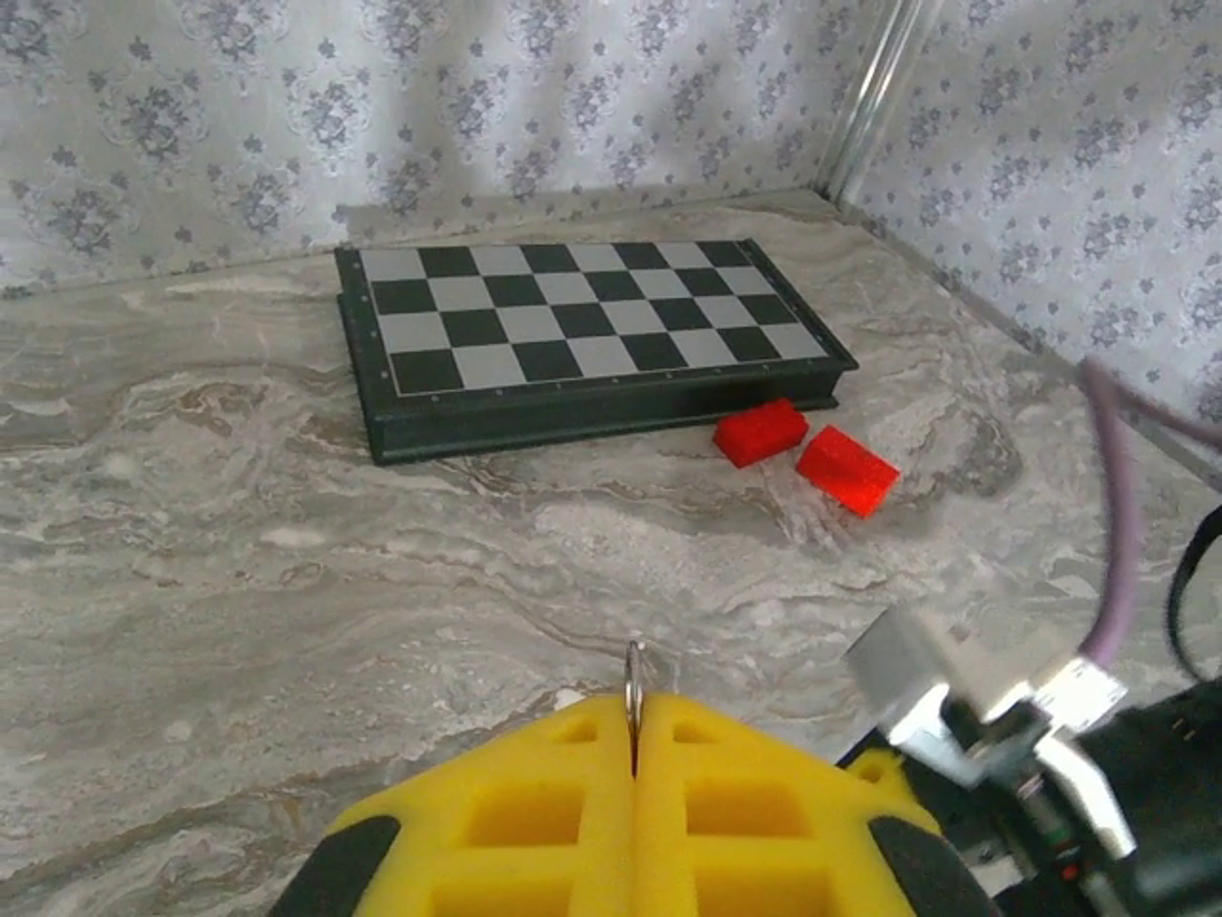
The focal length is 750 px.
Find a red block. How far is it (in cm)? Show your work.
Pixel: (833, 463)
Endpoints: (810, 446), (885, 497)
Span in pixels = sqrt((885 - 810)^2 + (497 - 446)^2) = 91 px
Actual span: about 6.0 cm
Depth = focal length * actual span / span in pixels = 750 * 6.0 / 91 = 49.5 cm
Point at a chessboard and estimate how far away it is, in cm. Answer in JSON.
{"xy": [489, 348], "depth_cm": 49.5}
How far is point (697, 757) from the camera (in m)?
0.073
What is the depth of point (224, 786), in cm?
32.0
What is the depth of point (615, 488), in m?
0.487
